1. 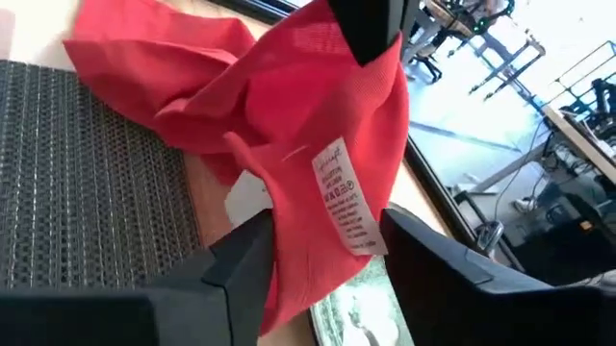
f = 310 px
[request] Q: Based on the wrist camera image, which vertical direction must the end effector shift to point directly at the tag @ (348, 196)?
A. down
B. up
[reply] B. up
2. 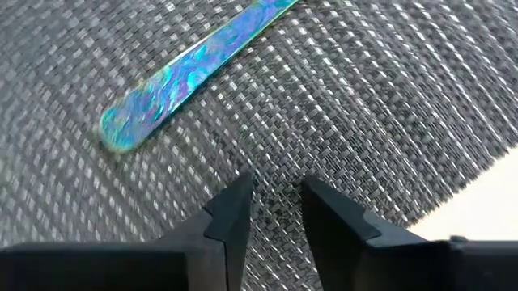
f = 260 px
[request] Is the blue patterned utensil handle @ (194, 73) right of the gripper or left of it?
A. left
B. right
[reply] A. left
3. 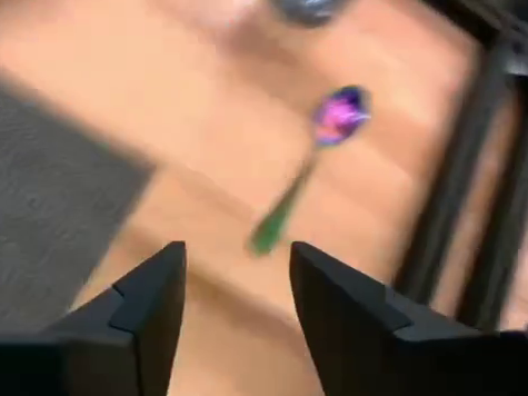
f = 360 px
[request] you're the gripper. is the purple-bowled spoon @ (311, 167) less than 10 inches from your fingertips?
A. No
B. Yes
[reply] B. Yes
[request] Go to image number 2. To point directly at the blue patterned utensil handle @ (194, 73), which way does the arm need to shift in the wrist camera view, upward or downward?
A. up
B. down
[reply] A. up
